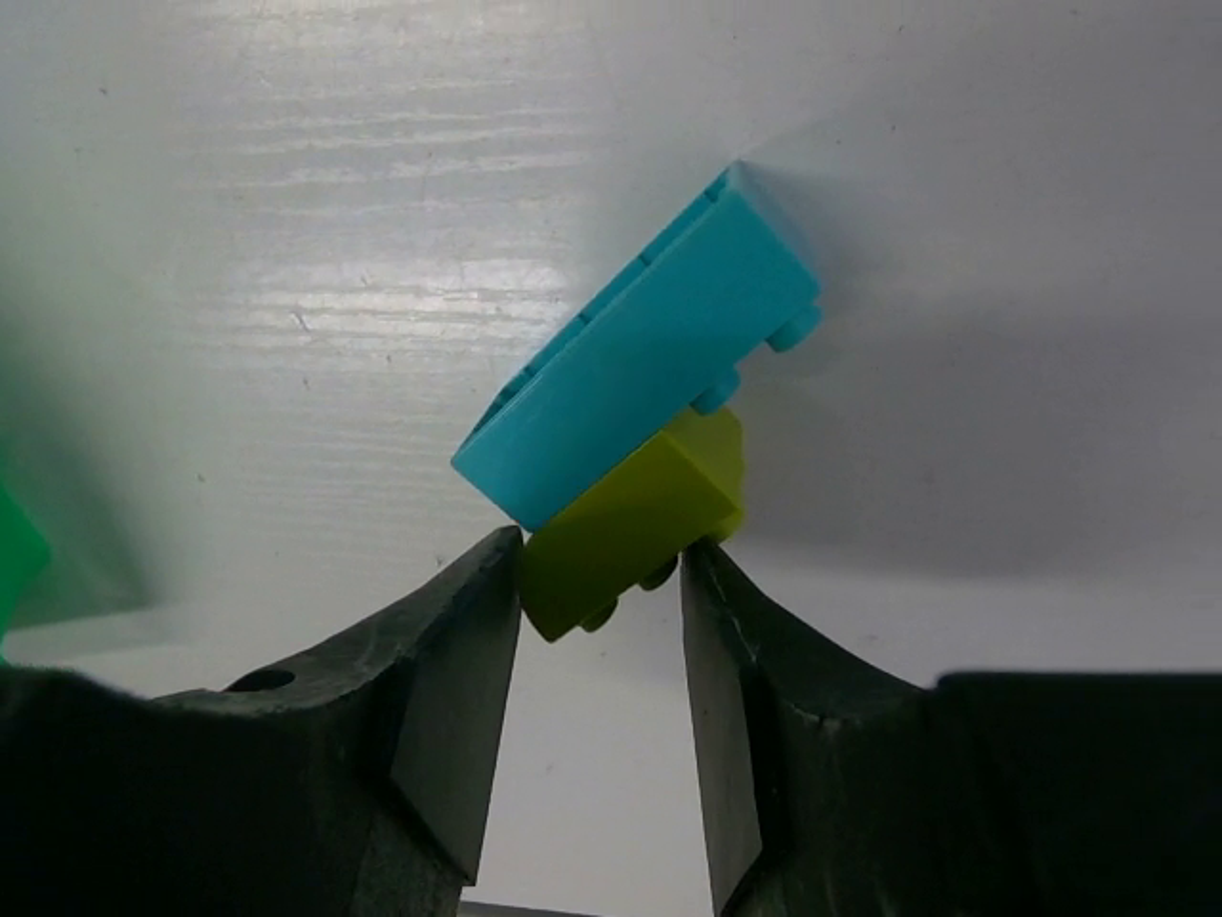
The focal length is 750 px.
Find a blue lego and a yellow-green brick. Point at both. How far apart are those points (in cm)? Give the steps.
Blue lego: pixel (722, 285), depth ≈ 10.6 cm
Yellow-green brick: pixel (673, 495), depth ≈ 12.4 cm
Gap across the image ≈ 3.1 cm
Depth gap = 12.4 − 10.6 = 1.8 cm
Distance = √(gap across the image² + depth gap²) = √(3.1² + 1.8²) = 3.6 cm
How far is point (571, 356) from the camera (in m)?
0.11
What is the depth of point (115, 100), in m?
0.14
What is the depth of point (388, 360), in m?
0.15
